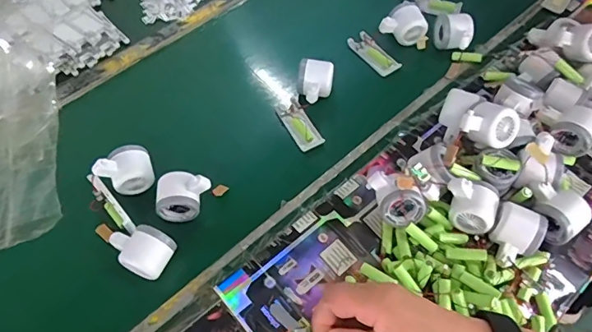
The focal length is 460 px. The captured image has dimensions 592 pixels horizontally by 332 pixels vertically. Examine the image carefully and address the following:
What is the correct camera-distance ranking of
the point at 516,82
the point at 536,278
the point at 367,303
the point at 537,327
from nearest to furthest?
the point at 367,303
the point at 537,327
the point at 536,278
the point at 516,82

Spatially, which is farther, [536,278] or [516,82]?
[516,82]

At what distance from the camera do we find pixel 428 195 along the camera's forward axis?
0.608m

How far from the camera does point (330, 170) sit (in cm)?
69.2

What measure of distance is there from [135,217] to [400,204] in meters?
0.380

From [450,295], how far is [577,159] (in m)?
0.300

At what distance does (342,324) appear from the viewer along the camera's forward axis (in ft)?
1.104

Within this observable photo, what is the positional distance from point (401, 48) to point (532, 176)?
324mm

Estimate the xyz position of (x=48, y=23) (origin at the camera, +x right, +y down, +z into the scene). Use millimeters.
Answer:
(-456, -263, 847)

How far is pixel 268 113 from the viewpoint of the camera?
2.468 ft

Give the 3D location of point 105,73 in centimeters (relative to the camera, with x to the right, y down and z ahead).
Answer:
(-33.5, -16.3, 80.8)

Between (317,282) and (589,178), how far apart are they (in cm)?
43.3

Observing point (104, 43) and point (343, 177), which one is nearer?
point (343, 177)

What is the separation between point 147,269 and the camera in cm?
58.8

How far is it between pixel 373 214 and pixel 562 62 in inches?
14.81

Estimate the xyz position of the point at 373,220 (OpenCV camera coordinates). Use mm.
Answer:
(108, 76, 640)

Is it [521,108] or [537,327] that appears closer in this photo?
[537,327]

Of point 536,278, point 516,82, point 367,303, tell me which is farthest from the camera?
point 516,82

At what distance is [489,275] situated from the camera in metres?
0.568

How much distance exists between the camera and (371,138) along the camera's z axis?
72.0cm

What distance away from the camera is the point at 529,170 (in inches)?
24.15

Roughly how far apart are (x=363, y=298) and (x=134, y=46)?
0.679 m

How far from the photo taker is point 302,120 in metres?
0.738
